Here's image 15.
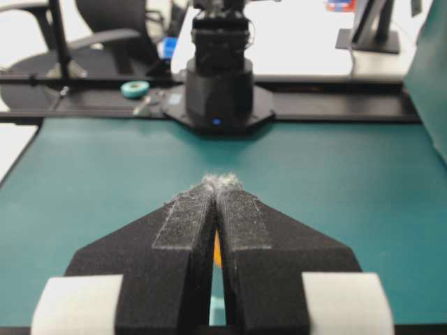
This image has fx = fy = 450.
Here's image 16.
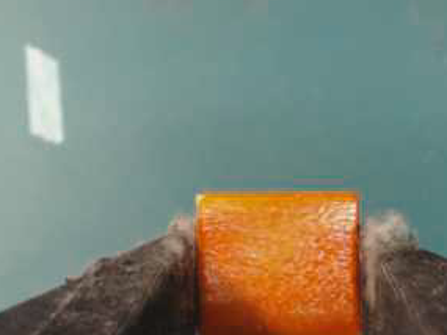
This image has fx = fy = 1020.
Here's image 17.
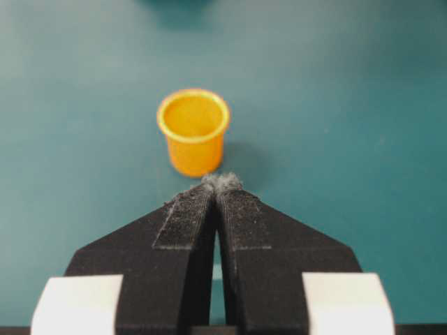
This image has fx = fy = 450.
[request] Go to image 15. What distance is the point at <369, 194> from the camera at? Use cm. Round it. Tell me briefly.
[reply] Depth: 63 cm.
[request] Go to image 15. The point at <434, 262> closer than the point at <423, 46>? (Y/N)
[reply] Y
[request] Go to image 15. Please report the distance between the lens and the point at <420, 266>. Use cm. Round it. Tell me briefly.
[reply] 52 cm.
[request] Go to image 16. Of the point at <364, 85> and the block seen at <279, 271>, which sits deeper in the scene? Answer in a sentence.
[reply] The point at <364, 85> is the farther one.
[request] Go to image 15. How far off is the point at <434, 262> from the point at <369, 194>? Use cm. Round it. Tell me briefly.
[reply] Roughly 14 cm.
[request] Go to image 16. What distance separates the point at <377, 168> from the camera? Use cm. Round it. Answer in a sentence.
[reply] The camera is 37 cm from the point at <377, 168>.
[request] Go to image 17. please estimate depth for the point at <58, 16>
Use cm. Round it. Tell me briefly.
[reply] Roughly 54 cm from the viewpoint.
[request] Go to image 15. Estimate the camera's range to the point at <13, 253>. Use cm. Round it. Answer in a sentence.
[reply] The depth is 51 cm.
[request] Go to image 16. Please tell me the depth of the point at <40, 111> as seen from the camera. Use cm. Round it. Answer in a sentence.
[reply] It's about 39 cm away.
